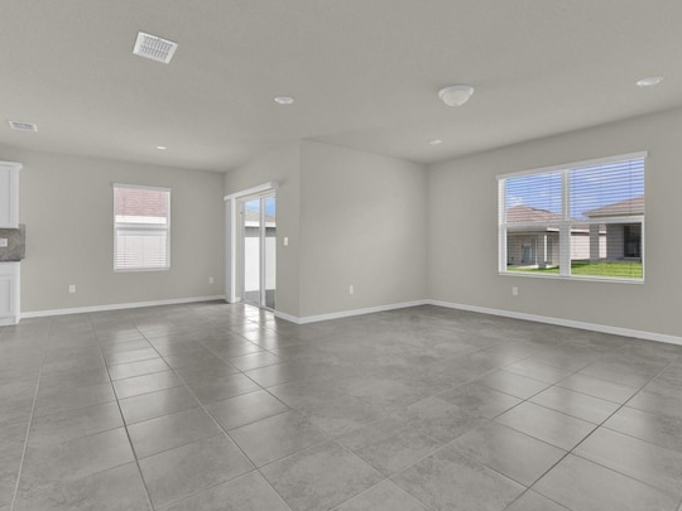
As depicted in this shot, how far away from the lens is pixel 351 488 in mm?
1783

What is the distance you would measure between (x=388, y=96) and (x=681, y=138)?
3.36 meters

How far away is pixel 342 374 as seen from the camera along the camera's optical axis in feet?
11.0

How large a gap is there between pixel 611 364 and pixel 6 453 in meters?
4.63

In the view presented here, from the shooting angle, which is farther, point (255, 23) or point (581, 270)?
point (581, 270)

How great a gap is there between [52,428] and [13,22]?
2.69m

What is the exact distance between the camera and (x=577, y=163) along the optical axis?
495 cm

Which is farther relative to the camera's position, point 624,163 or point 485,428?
point 624,163

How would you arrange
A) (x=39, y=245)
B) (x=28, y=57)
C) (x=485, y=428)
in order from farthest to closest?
1. (x=39, y=245)
2. (x=28, y=57)
3. (x=485, y=428)

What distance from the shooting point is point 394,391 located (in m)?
2.95

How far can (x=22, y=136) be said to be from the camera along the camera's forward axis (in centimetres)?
534

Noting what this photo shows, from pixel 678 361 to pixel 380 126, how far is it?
4.06 metres

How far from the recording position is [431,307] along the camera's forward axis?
681 centimetres

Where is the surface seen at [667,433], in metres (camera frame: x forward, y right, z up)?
(2.25, 1.98, -1.08)

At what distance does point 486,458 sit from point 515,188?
474 centimetres

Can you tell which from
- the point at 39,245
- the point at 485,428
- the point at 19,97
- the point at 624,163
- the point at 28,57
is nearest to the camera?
the point at 485,428

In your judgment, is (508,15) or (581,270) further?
(581,270)

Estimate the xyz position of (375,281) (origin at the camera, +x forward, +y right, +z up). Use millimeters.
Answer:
(6414, 598, -448)

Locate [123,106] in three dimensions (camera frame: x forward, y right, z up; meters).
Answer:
(4.14, -2.36, 1.62)

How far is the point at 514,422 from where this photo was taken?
2.42 m

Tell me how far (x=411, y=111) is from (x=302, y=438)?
11.7 ft

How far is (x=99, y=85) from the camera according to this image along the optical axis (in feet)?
11.8

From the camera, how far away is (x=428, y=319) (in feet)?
18.7
